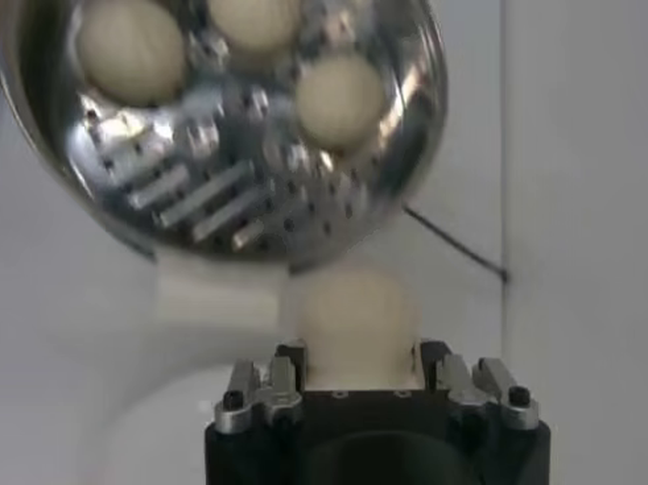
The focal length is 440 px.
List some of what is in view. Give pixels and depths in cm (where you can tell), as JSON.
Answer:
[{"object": "pot", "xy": [222, 120], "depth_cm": 35.9}, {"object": "bun", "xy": [355, 316]}]

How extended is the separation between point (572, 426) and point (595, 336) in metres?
0.121

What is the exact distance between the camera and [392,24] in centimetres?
36.0

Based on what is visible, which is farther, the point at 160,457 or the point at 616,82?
the point at 616,82

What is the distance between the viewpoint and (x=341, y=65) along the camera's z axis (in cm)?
34.7

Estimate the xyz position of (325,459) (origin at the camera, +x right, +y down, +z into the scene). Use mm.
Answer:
(0, 66, 131)

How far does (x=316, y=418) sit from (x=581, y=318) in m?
0.533

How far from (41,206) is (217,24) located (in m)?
0.269

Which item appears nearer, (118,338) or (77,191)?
(77,191)

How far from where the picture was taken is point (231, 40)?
35.4 centimetres

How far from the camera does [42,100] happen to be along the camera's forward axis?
312mm

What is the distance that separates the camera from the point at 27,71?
0.286m

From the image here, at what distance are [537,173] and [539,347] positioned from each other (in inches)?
9.13

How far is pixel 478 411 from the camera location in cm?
14.4

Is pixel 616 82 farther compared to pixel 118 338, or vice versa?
pixel 616 82

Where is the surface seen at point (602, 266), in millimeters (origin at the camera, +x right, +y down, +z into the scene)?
(382, 33, 577)

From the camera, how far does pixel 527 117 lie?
0.592 m

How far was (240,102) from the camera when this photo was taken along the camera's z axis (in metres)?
0.364
